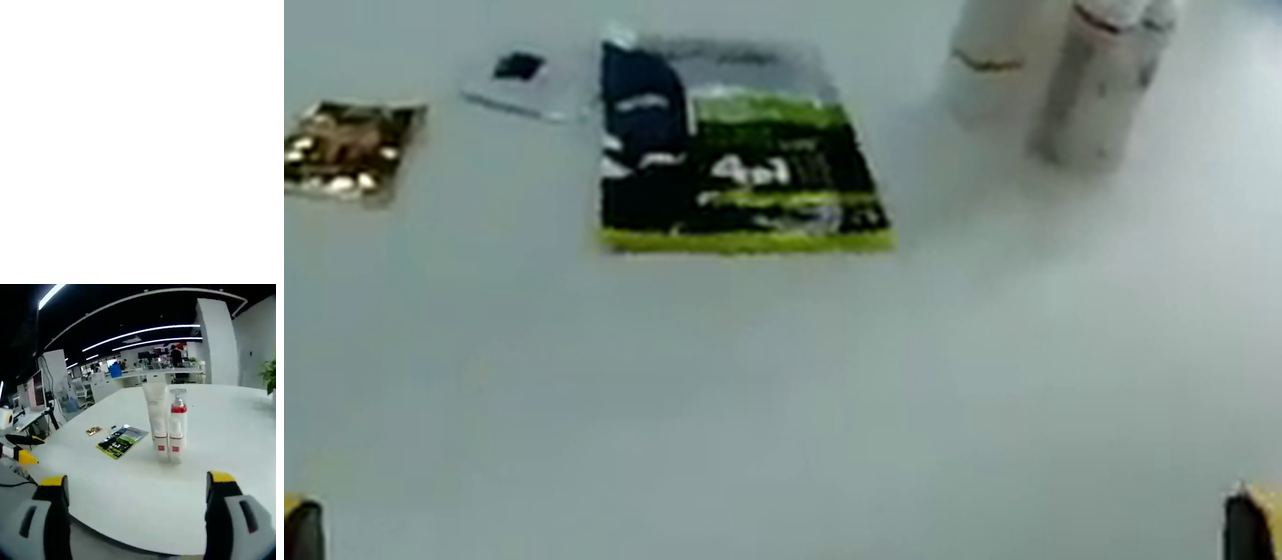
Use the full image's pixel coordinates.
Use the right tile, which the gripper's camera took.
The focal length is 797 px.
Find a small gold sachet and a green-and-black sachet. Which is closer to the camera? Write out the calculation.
Small gold sachet: pixel (345, 148), depth: about 31.2 cm
Green-and-black sachet: pixel (740, 148), depth: about 35.1 cm
Depths: 31.2 < 35.1
Closer: small gold sachet
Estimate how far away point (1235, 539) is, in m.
0.084
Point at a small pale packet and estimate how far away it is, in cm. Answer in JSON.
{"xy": [530, 76], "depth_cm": 37.3}
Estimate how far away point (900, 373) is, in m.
0.269
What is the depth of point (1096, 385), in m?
0.276
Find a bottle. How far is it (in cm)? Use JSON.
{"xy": [1100, 9], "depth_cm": 33.4}
